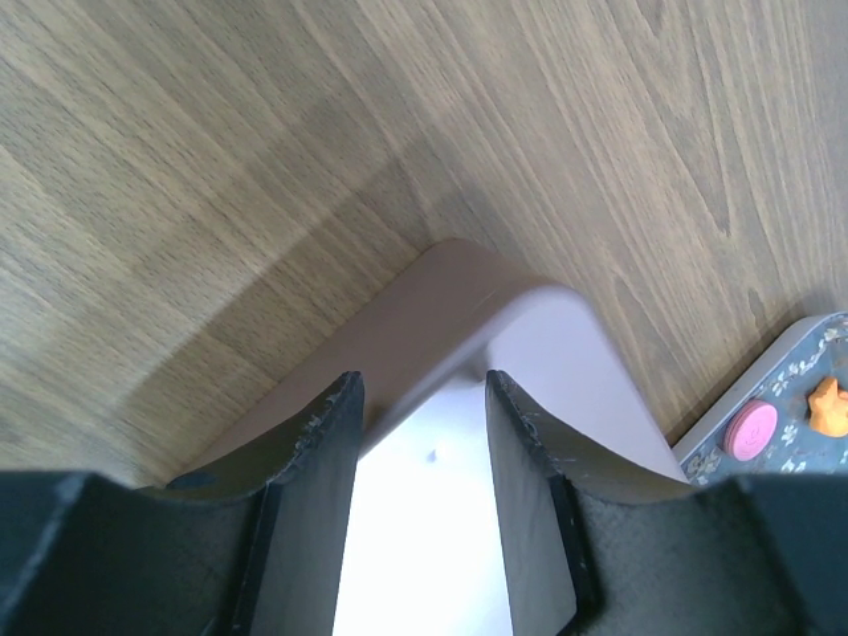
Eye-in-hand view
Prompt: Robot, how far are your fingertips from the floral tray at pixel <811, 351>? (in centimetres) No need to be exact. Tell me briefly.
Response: Looks like 34 centimetres.

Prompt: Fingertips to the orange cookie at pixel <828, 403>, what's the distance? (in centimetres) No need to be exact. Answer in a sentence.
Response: It measures 39 centimetres.

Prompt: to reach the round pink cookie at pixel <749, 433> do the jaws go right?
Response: Yep

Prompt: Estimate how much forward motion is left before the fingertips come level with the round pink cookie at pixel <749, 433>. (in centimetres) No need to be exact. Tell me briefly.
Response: About 8 centimetres along the axis.

